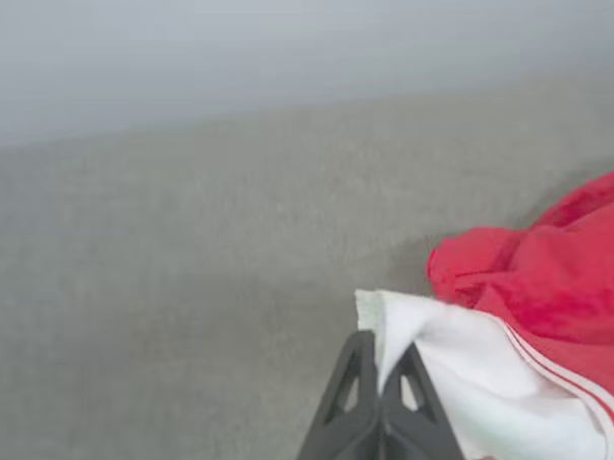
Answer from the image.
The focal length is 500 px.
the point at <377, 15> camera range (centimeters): 48.2
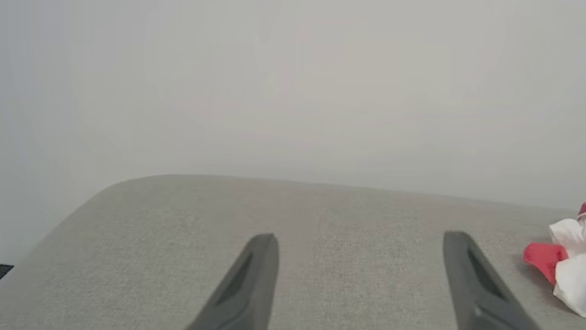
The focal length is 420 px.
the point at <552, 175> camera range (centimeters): 61.1
